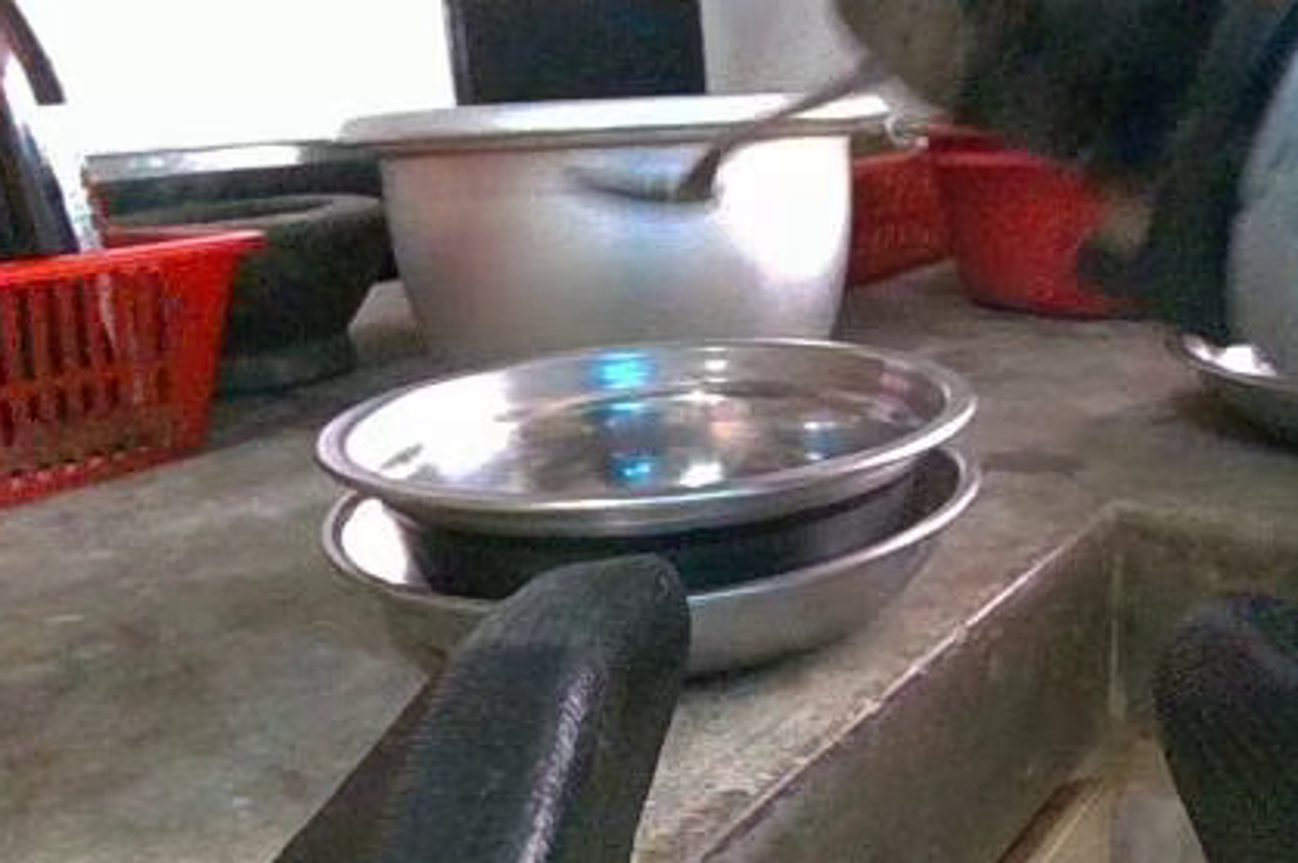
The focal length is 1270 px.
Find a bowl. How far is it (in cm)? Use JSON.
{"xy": [523, 262], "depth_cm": 49.0}
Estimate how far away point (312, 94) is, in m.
0.766
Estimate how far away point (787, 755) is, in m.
0.251
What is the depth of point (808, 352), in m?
0.378
